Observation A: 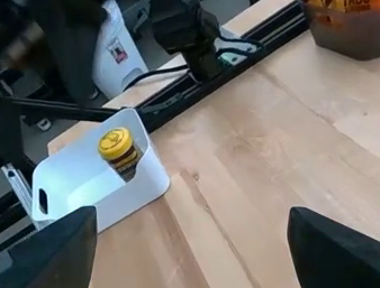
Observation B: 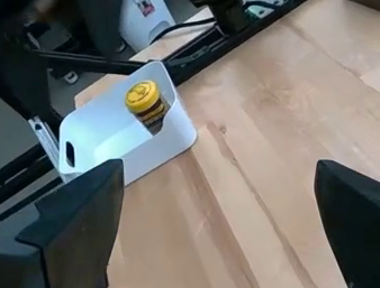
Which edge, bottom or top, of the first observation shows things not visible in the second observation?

Top

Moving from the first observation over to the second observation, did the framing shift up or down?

Down

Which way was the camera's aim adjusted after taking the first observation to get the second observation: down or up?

Down

